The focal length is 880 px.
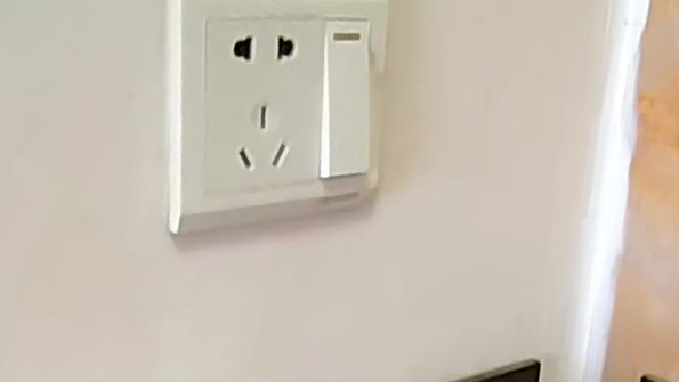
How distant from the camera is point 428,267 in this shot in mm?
383

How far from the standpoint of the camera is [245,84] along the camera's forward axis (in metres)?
0.30

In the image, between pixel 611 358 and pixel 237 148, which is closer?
pixel 237 148

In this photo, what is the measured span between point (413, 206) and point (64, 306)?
0.494ft

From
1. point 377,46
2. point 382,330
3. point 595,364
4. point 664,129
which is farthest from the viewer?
point 595,364

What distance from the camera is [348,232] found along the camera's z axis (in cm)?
35.1

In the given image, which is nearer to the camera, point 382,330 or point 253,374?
point 253,374

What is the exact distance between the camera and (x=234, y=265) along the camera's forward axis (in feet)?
1.06

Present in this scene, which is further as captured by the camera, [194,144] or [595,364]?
[595,364]

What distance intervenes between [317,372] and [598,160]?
183 mm

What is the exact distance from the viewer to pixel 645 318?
1.414 feet

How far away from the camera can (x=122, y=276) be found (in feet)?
0.98

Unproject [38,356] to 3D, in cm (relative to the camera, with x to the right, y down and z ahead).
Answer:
(-10.0, 5.5, 28.5)

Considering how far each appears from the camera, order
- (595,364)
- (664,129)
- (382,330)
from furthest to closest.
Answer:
(595,364) > (664,129) > (382,330)

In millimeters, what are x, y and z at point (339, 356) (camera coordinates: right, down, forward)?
(0, 68, 361)

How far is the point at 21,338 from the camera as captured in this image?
28.1cm

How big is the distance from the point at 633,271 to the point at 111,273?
0.856ft

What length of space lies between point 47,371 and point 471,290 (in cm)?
19.4

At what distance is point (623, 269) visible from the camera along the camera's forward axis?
0.44m

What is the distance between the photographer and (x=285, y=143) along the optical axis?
0.32 meters

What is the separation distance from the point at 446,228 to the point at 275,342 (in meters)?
0.10

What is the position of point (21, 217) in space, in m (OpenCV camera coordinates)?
(-0.103, 0.008, 0.279)
